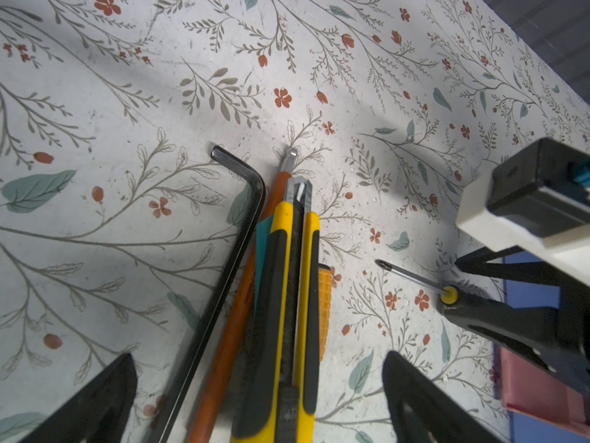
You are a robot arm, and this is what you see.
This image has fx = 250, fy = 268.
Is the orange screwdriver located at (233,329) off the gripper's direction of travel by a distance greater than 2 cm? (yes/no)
yes
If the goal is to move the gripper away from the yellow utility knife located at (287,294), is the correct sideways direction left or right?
left
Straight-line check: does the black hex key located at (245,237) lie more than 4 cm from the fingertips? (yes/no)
yes
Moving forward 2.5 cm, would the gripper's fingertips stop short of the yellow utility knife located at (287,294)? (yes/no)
yes
